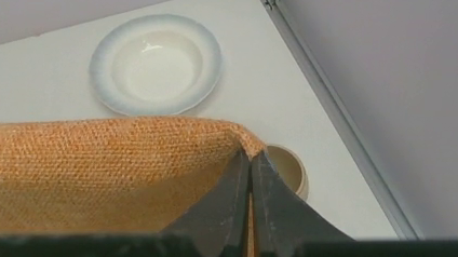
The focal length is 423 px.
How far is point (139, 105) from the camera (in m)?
0.634
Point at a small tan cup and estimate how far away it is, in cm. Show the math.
Pixel: (288, 168)
Edge pixels: (274, 144), (308, 193)
Apparent size = sqrt((308 - 274)^2 + (193 - 144)^2) = 60 px
True size ≈ 7.4 cm
Distance = focal length * true size / apparent size = 423 * 7.4 / 60 = 52.2 cm
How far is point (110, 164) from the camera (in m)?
0.143
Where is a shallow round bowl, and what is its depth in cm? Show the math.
Pixel: (158, 66)
Edge pixels: (89, 64), (220, 64)
Apparent size = 220 - 89 = 131 px
True size ≈ 20.5 cm
Distance = focal length * true size / apparent size = 423 * 20.5 / 131 = 66.2 cm
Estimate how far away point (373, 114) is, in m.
0.636
